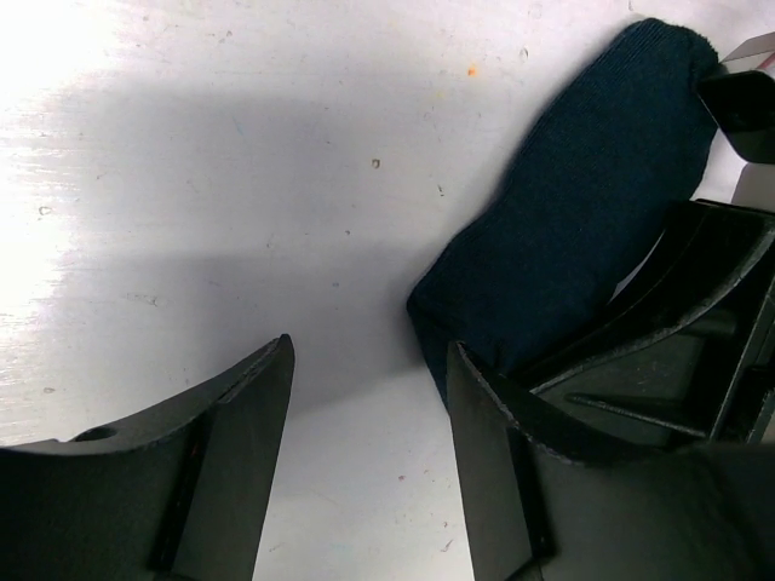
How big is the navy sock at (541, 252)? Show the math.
Real size ≈ 16.1 cm
Edge pixels: (438, 387), (704, 40)
Size in the image = √((704 - 438)² + (387 - 40)²) = 437 px
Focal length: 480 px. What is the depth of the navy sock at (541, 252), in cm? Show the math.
Depth = focal length · real size / size in the image = 480 · 16.1 / 437 = 17.7 cm
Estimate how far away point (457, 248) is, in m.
0.162
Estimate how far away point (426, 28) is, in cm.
13.9
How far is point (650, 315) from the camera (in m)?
0.169
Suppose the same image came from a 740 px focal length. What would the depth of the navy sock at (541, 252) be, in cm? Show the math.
Depth = focal length · real size / size in the image = 740 · 16.1 / 437 = 27.3 cm
